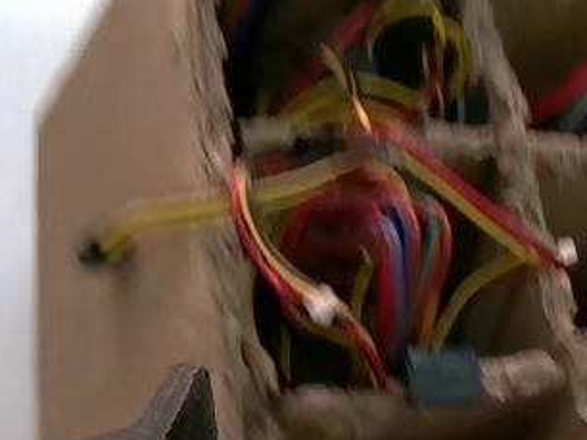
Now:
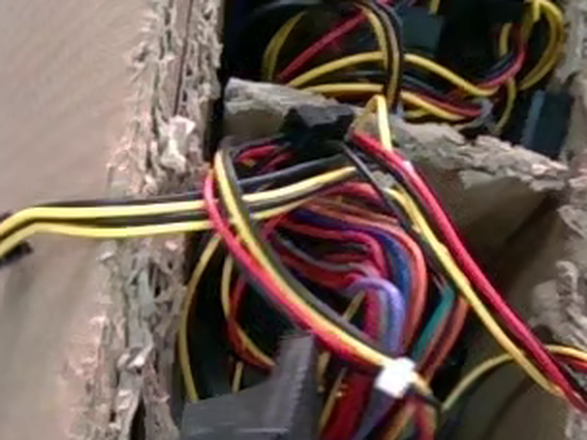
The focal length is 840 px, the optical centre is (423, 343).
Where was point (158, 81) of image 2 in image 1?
[199, 124]
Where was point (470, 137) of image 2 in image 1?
[420, 128]
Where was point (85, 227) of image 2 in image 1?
[175, 225]
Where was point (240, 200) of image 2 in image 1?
[278, 185]
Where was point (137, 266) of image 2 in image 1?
[219, 242]
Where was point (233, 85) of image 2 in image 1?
[243, 123]
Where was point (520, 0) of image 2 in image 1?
[430, 36]
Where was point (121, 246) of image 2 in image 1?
[206, 231]
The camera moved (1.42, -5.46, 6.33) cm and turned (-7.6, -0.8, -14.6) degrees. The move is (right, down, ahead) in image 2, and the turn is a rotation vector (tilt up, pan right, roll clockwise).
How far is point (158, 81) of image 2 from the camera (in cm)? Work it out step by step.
Same point in image 1: (199, 124)
Lens distortion: small
With the camera's turn undone = (199, 124) rotated by (7.6, 0.8, 14.6) degrees = (280, -49)
Shift in y = -49 - 81 = -130 px
Pixels from centre = -49 - 343 = -392 px
Depth = (focal length * move down - pixels from centre * move ahead) / shift = (840 * (-5.46) - (-392) * 6.33) / (-130) = (-4586.4 - (-2481.36)) / (-130) = -2105.04 / (-130) = 16.2 cm
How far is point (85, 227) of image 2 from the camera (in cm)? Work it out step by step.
Same point in image 1: (175, 225)
Lens distortion: small
With the camera's turn undone = (175, 225) rotated by (7.6, 0.8, 14.6) degrees = (233, 51)
Shift in y = 51 - 227 = -176 px
Pixels from centre = 51 - 343 = -292 px
Depth = (focal length * move down - pixels from centre * move ahead) / shift = (840 * (-5.46) - (-292) * 6.33) / (-176) = (-4586.4 - (-1848.36)) / (-176) = -2738.04 / (-176) = 15.6 cm
